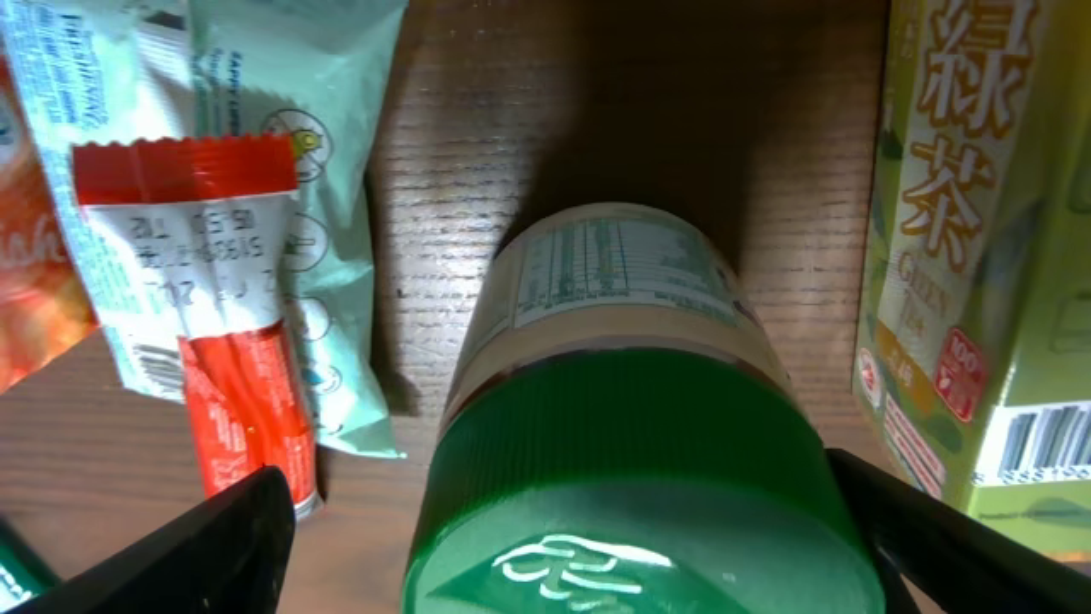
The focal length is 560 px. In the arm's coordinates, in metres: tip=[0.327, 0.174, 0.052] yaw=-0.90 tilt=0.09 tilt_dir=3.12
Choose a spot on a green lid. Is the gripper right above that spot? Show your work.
Green lid: pixel (631, 495)
Spot straight below the gripper: (554, 322)
Offset right in the image ~ 0.011 m
Offset up in the image ~ 0.027 m (measured in the arm's xy plane; from this camera angle, the point appears below the landing spot)
Image right, in the arm's axes = (cos(yaw), sin(yaw)) = (cos(-0.90), sin(-0.90)) = (0.622, -0.783)
Image up, in the arm's axes = (-sin(yaw), cos(yaw)) = (0.783, 0.622)
Move = offset right * image right + offset up * image up = 0.011 * (0.622, -0.783) + 0.027 * (0.783, 0.622) = (0.028, 0.008) m
Target = tip + move = (0.327, 0.174) + (0.028, 0.008) = (0.355, 0.182) m
Length of the move = sqrt(0.028**2 + 0.008**2) = 0.029 m
Lined up (within 0.02 m)? 0.029 >= 0.02, so no
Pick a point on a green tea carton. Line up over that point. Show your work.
Green tea carton: pixel (972, 382)
Spot straight below the gripper: (554, 322)
Offset right in the image ~ 0.074 m
Offset up in the image ~ 0.019 m (measured in the arm's xy plane; from this camera angle, the point appears below the landing spot)
Image right, in the arm's axes = (cos(yaw), sin(yaw)) = (cos(-0.90), sin(-0.90)) = (0.622, -0.783)
Image up, in the arm's axes = (-sin(yaw), cos(yaw)) = (0.783, 0.622)
Move = offset right * image right + offset up * image up = 0.074 * (0.622, -0.783) + 0.019 * (0.783, 0.622) = (0.061, -0.046) m
Target = tip + move = (0.327, 0.174) + (0.061, -0.046) = (0.388, 0.128) m
Length of the move = sqrt(0.061**2 + (-0.046)**2) = 0.076 m
Already lined up (within 0.02 m)? 0.076 >= 0.02, so no
